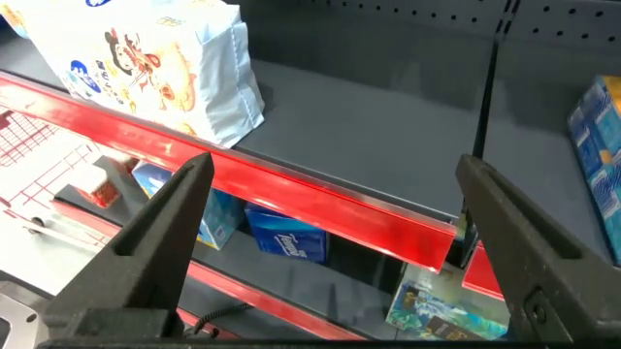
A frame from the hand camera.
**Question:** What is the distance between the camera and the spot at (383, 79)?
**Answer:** 13.7 inches

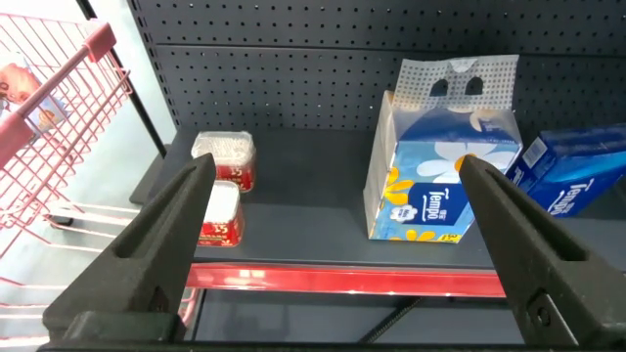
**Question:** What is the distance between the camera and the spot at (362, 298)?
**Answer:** 31.9 inches

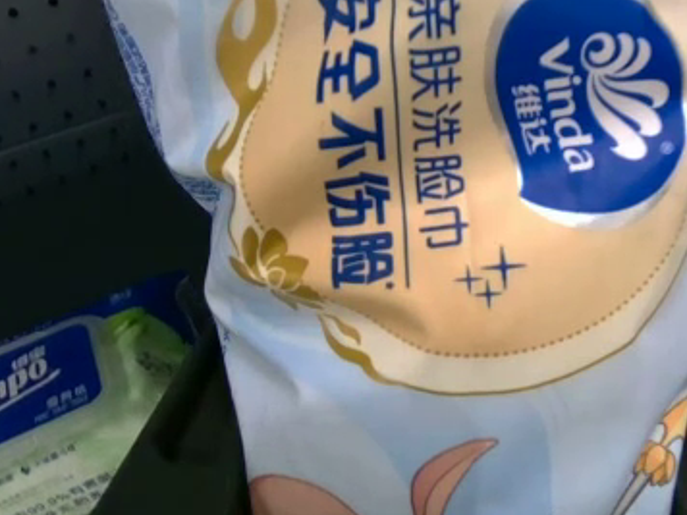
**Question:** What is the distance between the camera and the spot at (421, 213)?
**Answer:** 2.9 inches

